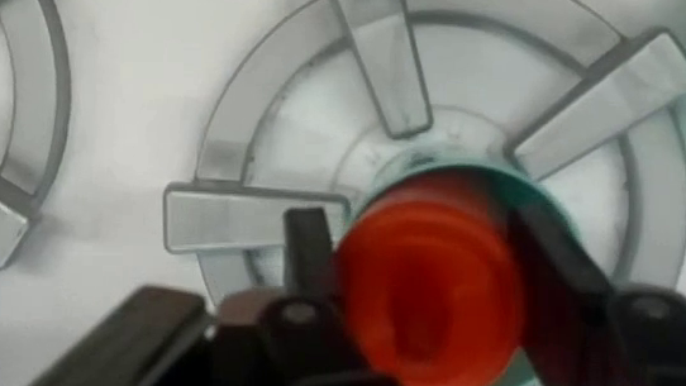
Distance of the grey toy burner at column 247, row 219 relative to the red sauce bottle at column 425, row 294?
About 8.5 cm.
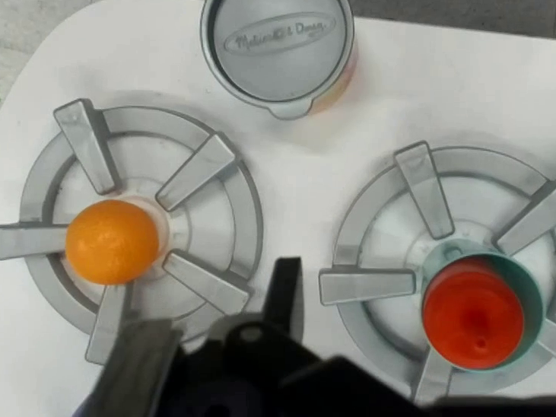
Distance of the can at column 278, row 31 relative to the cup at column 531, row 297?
About 15.8 cm.
